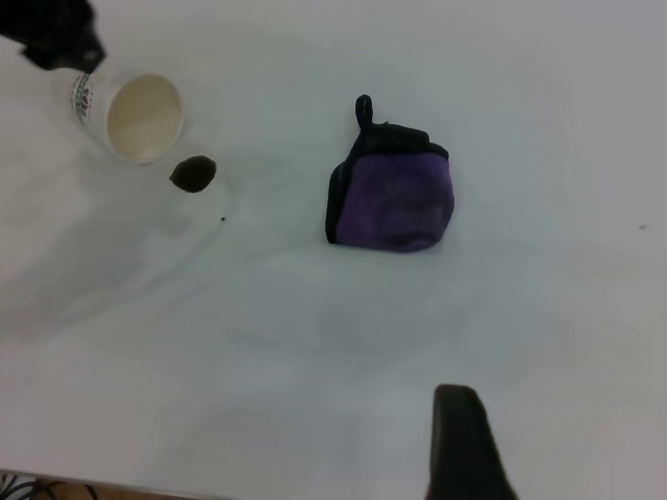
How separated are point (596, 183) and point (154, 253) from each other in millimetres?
402

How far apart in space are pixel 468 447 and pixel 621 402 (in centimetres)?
43.0

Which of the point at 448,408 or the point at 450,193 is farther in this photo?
the point at 450,193

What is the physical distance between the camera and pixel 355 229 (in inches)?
21.72

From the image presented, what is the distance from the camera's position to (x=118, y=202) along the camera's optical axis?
0.608m

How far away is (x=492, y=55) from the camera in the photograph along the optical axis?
2.179 ft

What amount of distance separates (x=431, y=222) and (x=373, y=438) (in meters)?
0.188

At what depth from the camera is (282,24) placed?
2.352 ft

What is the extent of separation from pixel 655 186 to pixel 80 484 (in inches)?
21.16

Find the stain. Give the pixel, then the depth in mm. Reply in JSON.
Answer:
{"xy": [194, 172], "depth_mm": 619}

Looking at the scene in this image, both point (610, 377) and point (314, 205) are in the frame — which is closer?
point (610, 377)

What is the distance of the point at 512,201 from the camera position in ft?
1.872

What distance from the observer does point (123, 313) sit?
0.547 meters

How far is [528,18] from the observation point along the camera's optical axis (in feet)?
2.257

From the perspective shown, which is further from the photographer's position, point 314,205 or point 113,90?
point 314,205

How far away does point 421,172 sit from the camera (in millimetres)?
569

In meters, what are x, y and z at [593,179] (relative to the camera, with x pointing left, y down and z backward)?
(-0.239, -0.068, -0.575)

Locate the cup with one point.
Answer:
[131,115]

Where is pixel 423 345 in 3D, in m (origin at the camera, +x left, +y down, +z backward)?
(-0.077, 0.072, -0.508)

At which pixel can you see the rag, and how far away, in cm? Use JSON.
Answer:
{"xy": [390, 199], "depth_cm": 56.1}
